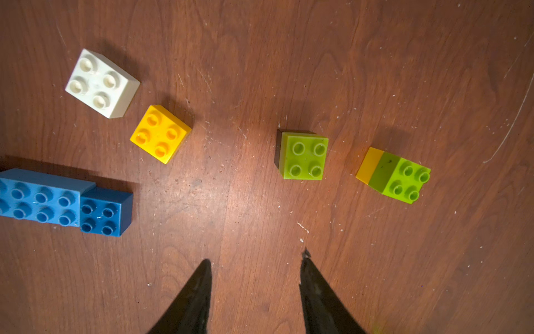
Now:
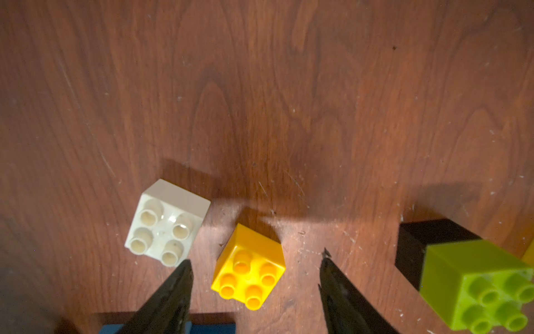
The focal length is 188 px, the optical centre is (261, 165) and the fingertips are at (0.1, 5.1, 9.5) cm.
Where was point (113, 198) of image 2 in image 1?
[62, 63]
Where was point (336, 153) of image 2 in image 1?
[234, 63]
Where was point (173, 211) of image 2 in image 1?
[105, 67]
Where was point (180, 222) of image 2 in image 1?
[109, 74]
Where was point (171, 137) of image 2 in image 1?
[114, 23]
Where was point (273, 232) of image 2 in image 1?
[187, 118]
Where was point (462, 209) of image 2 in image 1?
[318, 126]
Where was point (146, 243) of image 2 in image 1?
[82, 88]
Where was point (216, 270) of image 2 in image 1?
[135, 127]
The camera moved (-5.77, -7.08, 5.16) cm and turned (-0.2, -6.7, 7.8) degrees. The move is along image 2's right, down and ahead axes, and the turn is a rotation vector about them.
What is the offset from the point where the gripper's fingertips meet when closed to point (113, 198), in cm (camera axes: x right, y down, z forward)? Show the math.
Same point in image 1: (62, 63)
Lens distortion: small, but non-square pixels can throw off triangulation
Depth: about 10.8 cm
Right of the camera = (x - centre x) * depth / focal length = (113 - 261) * 10.8 / 188 = -8.5 cm
Down from the camera = (y - centre y) * depth / focal length = (198 - 165) * 10.8 / 188 = 1.9 cm
Offset = (right, down, depth) - fingertips = (-8.5, 1.9, 10.8) - (0.1, 5.1, 9.5) = (-8.6, -3.2, 1.3) cm
Is that point where the fingertips would close? no
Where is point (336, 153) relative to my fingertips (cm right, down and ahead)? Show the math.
Same point in image 1: (234, 63)
Lens distortion: small
With the camera's turn undone = (234, 63) rotated by (0.2, 6.7, -7.8) degrees = (243, 67)
Disparity in x = 243 - 336 = -93 px
Pixels from centre = 243 - 261 = -18 px
Depth = (focal length * move right - pixels from centre * move ahead) / disparity = (188 * (-5.77) - (-18) * 5.16) / (-93) = (-1084.76 - (-92.88)) / (-93) = -991.88 / (-93) = 10.7 cm
Right of the camera = (x - centre x) * depth / focal length = (336 - 261) * 10.7 / 188 = 4.3 cm
Down from the camera = (y - centre y) * depth / focal length = (153 - 165) * 10.7 / 188 = -0.7 cm
Offset = (right, down, depth) - fingertips = (4.3, -0.7, 10.7) - (0.1, 5.1, 9.5) = (4.2, -5.8, 1.2) cm
Is that point where the fingertips would close? no
